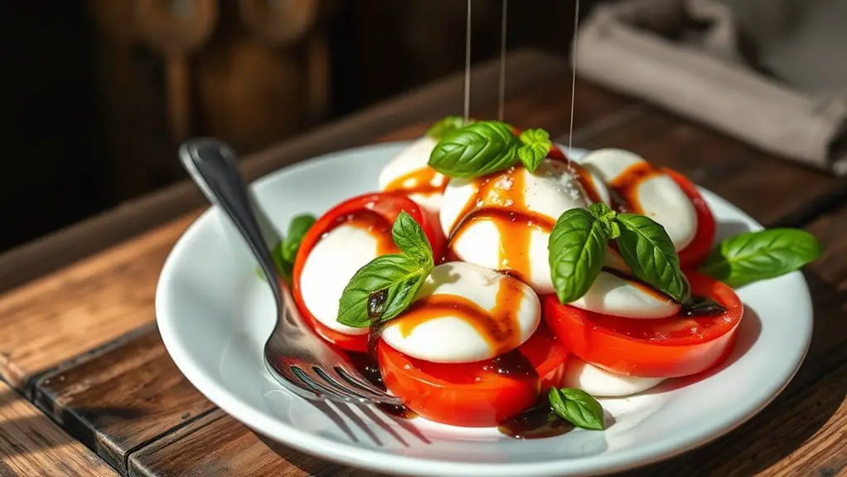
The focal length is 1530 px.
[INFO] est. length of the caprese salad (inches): 8.1
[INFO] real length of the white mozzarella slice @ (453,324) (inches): 2.3
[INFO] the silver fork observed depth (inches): 25.1
